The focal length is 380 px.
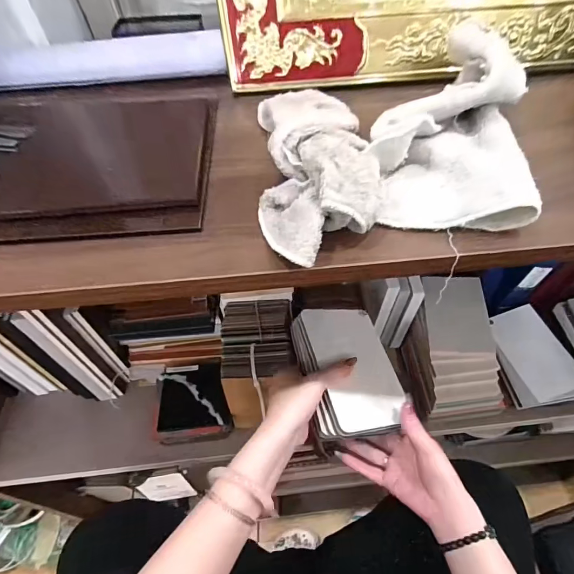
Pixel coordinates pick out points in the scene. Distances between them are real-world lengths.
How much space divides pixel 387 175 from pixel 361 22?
0.610 feet

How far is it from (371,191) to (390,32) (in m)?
0.23

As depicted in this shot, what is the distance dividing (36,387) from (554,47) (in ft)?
2.58

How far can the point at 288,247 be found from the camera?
0.25 meters

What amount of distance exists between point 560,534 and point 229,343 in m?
0.67

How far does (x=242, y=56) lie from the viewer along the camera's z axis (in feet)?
1.35

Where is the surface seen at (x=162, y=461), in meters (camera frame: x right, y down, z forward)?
(-0.246, 0.357, 0.750)

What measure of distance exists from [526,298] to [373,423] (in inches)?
14.89

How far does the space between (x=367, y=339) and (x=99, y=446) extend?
555 millimetres

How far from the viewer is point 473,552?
0.32 meters

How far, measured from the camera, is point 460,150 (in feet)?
0.97

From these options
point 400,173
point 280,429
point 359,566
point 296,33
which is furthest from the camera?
point 359,566

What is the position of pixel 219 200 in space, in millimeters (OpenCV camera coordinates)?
(-51, -65, 328)

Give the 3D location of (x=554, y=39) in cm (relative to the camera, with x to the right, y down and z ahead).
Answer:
(26.3, -23.5, 39.1)

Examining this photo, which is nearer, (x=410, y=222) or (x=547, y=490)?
(x=410, y=222)

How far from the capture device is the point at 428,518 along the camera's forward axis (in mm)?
360

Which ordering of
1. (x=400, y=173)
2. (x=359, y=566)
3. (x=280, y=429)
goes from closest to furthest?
1. (x=400, y=173)
2. (x=280, y=429)
3. (x=359, y=566)

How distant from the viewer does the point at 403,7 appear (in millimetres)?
394

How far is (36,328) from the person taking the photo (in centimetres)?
48.5

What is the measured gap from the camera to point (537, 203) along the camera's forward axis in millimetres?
246

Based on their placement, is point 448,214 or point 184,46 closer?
point 448,214

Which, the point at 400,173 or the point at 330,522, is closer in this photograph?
the point at 400,173

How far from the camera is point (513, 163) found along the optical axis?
27.9 cm
